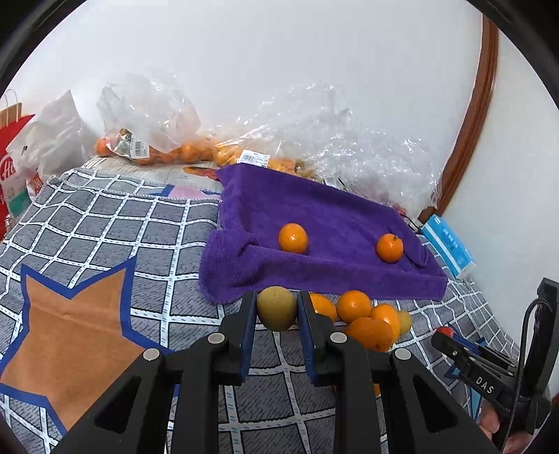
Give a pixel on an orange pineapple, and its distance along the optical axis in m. not in view
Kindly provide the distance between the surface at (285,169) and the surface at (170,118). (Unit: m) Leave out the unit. 0.221
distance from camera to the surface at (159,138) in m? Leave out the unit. 0.258
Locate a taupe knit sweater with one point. can't see any taupe knit sweater
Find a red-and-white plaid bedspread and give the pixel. not visible
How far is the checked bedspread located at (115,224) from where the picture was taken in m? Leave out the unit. 0.181
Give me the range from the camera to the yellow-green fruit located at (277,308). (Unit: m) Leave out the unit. 0.107
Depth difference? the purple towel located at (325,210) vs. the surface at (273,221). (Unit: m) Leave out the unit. 0.080
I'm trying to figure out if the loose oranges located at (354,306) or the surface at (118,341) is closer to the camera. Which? surface at (118,341)
